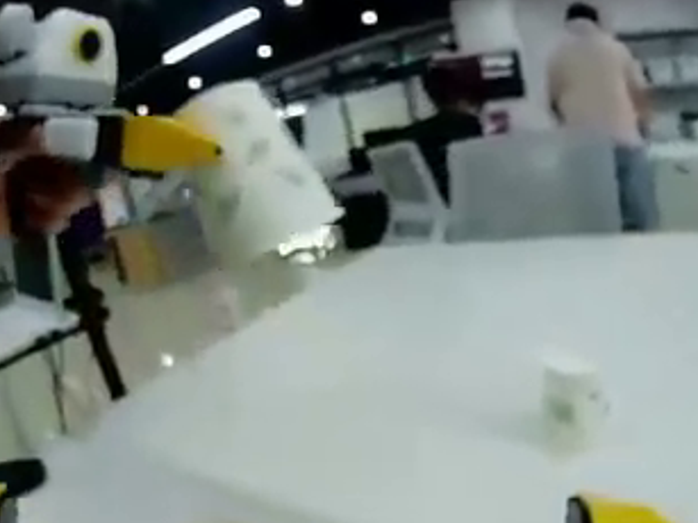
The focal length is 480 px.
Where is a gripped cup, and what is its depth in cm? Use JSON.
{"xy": [262, 178], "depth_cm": 21.9}
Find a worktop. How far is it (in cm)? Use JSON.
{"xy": [444, 485], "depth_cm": 37.6}
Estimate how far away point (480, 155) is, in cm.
114.4
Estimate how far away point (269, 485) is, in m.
0.440
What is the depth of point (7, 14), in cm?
23.2
